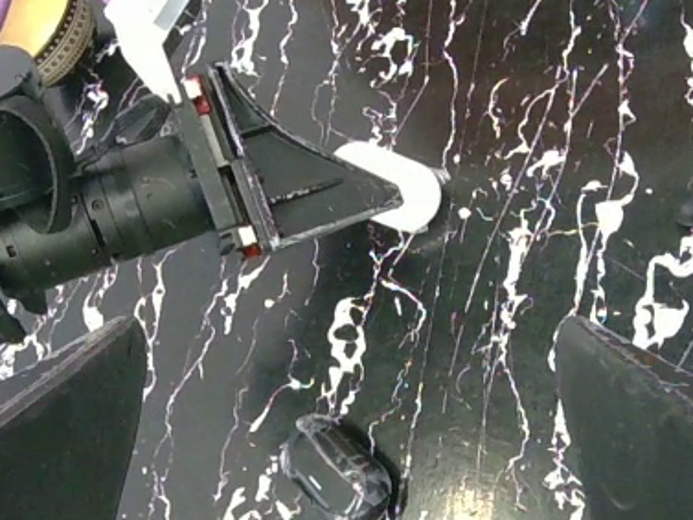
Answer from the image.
depth to the spot at (471, 114) (mm) = 430
the spot at (405, 458) z distance from camera (mm) = 378
front-most of the spot at (587, 474), the spot at (506, 482) = spot at (587, 474)
estimated depth of the spot at (515, 519) (mm) = 342
